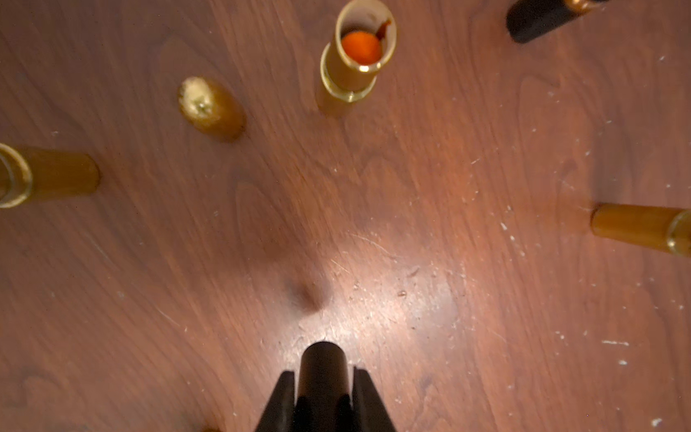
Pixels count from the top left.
Prompt: What is the depth value of the black lipstick cap at (323, 361)? Reply in plain English.
Response: The black lipstick cap at (323, 361) is at a depth of 3.6 inches.

Prompt: What is the depth value of the orange stick at (358, 52)? Reply in plain English.
Response: The orange stick at (358, 52) is at a depth of 3.0 inches.

Prompt: What is the depth value of the surface at (43, 93)? Reply in plain English.
Response: The surface at (43, 93) is at a depth of 4.3 inches.

Prompt: What is the depth value of the loose gold cap at (209, 106)? Reply in plain English.
Response: The loose gold cap at (209, 106) is at a depth of 3.6 inches.

Prompt: What is the depth value of the surface at (376, 177)? Reply in plain English.
Response: The surface at (376, 177) is at a depth of 5.5 inches.

Prompt: What is the depth value of the surface at (2, 409)? Reply in plain English.
Response: The surface at (2, 409) is at a depth of 4.9 inches.

Prompt: How far would I have to move to get from the surface at (376, 177) to the black lipstick cap at (323, 361) in a straight line? Reply in plain English.
Response: The vector from the surface at (376, 177) to the black lipstick cap at (323, 361) has a length of 3.3 inches.

Prompt: Say which is nearer to the lens: the surface at (338, 398) or the surface at (258, 341). Reply in plain English.
Response: In the depth comparison of the surface at (338, 398) and the surface at (258, 341), the closer one is the surface at (338, 398).

